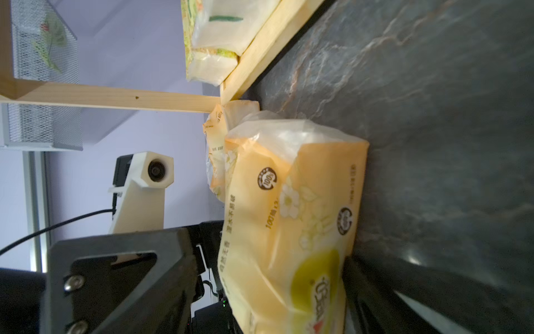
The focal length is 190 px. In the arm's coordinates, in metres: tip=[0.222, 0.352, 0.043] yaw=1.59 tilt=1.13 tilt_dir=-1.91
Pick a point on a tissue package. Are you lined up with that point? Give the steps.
Tissue package: pixel (295, 168)
Spot straight below the gripper: (325, 249)
Offset right in the picture ~ 0.017 m (as if seen from straight overhead; perspective puts the point's pixel left of the landing spot)
Offset up in the picture ~ 0.051 m
Picture right, in the arm's axes = (cos(yaw), sin(yaw)) = (cos(1.59), sin(1.59)) = (-0.019, 1.000)
Picture up, in the arm's axes = (-sin(yaw), cos(yaw)) = (-1.000, -0.019)
Move = offset right * picture right + offset up * picture up = 0.017 * (-0.019, 1.000) + 0.051 * (-1.000, -0.019) = (-0.051, 0.016) m
Goal = tip + move = (0.222, 0.352) + (-0.051, 0.016) = (0.171, 0.368) m
Distance to move = sqrt((-0.051)**2 + 0.016**2) = 0.053 m
Lined up (within 0.02 m)? 0.053 >= 0.02, so no
